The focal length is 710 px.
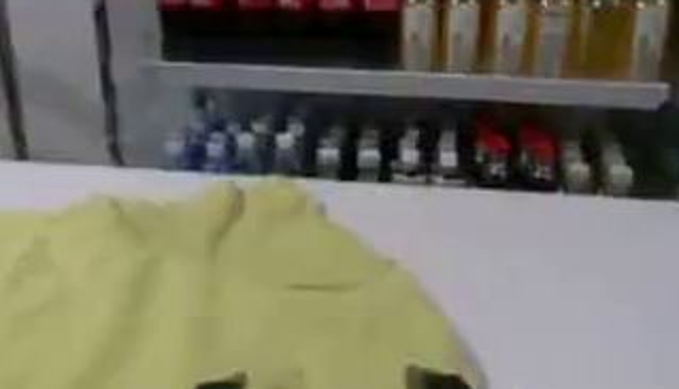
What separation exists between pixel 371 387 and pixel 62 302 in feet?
0.55

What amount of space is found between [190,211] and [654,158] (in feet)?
3.27

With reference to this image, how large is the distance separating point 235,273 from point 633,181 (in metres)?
1.10

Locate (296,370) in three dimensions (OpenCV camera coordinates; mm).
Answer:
(-19, 77, 301)

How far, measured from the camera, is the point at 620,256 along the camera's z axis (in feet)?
1.36

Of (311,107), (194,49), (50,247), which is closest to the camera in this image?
(50,247)

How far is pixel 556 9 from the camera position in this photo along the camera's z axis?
114.7 cm

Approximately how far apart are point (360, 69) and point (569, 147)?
41.8 centimetres

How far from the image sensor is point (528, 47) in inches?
46.44

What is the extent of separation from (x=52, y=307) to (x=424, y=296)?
190mm

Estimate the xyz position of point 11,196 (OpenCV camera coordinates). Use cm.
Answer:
(-23.0, 0.2, 48.5)

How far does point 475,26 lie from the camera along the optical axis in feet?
3.87

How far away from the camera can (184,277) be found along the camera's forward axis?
38.1cm

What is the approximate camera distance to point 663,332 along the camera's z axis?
0.34 m

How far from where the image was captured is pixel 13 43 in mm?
1937

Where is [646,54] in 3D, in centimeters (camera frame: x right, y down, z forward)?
(48.5, -22.1, 115.0)

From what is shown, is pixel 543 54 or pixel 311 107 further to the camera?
pixel 311 107

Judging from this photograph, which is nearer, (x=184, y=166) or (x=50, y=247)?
(x=50, y=247)

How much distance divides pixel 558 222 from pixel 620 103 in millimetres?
786

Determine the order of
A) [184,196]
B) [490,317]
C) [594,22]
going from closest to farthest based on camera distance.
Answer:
1. [490,317]
2. [184,196]
3. [594,22]

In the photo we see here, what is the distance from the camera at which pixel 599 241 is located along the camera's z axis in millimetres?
432

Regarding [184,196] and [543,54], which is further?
[543,54]

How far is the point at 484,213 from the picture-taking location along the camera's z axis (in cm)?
46.8
